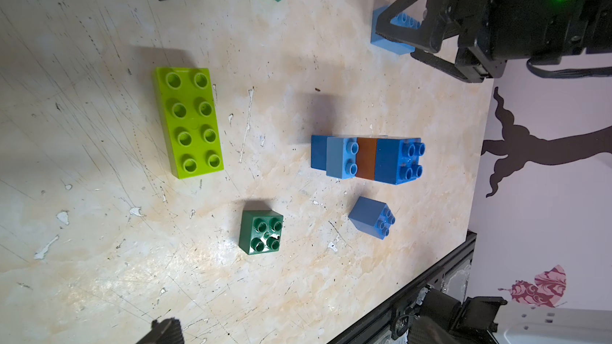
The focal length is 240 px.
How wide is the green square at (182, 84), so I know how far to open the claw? 3.3 centimeters.
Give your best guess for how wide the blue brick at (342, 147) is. 2.4 centimeters.
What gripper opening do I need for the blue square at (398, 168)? 3.4 centimeters.
